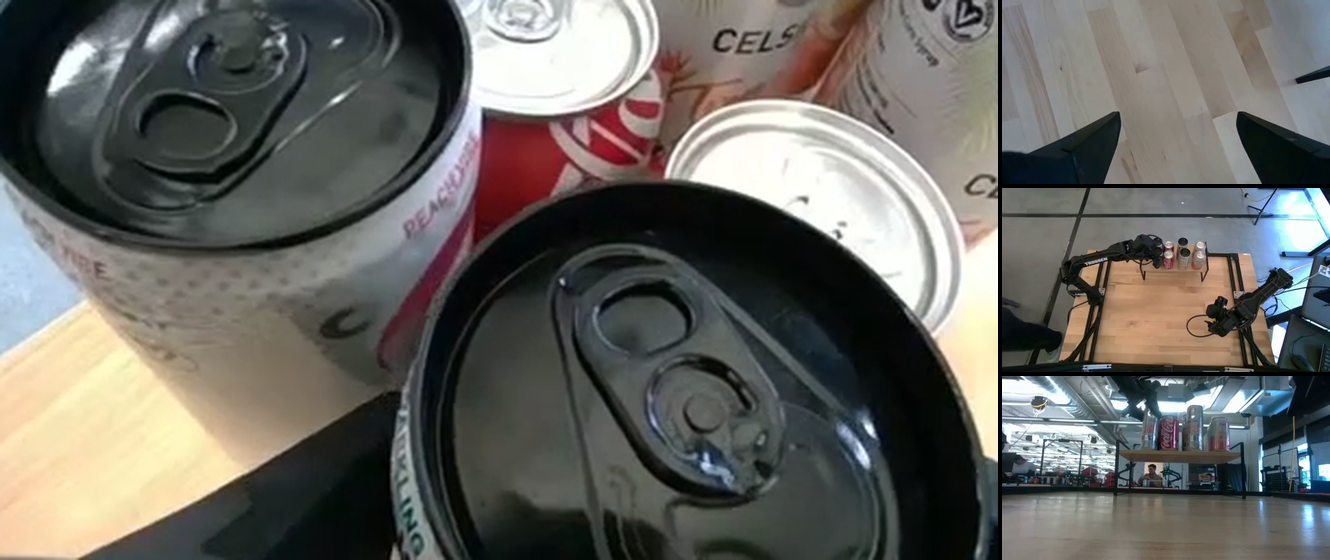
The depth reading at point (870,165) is 13 cm.
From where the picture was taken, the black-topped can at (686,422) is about 7 cm away.
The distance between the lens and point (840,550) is 7 cm.
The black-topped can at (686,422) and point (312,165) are 5 cm apart.
